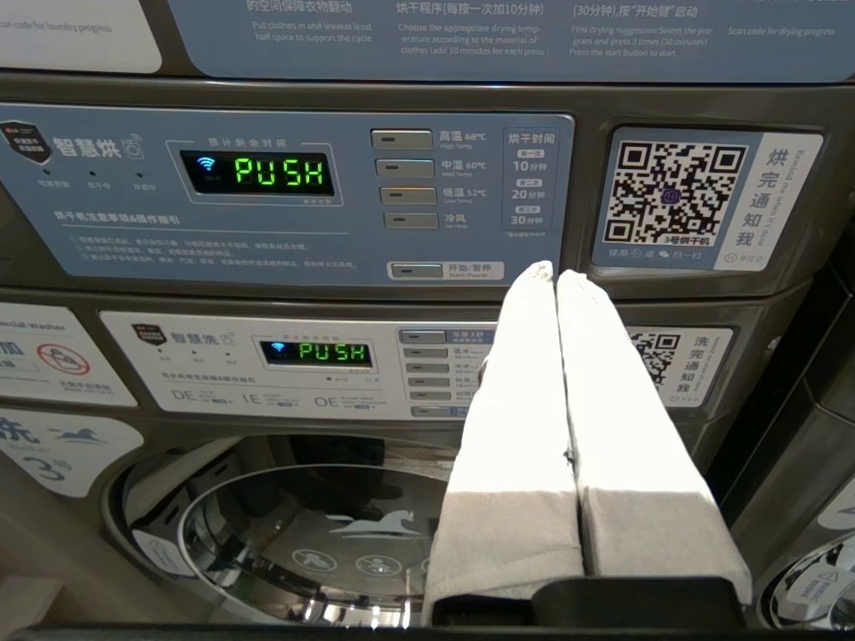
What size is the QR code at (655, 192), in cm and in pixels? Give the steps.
Physical size ≈ 6.1 cm
Opposite edges: (611, 190), (732, 197)
Apparent size = √((732 − 611)² + (197 − 190)²) = 121 px
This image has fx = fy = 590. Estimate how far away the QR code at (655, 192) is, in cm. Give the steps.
Depth = focal length × physical size ÷ apparent size = 590 × 6.1 ÷ 121 = 29.7 cm
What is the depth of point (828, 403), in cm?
45.3
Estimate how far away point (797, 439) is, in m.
0.496
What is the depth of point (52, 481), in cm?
54.3
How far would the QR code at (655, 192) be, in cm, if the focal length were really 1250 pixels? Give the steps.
Depth = focal length × physical size ÷ apparent size = 1250 × 6.1 ÷ 121 = 63.0 cm
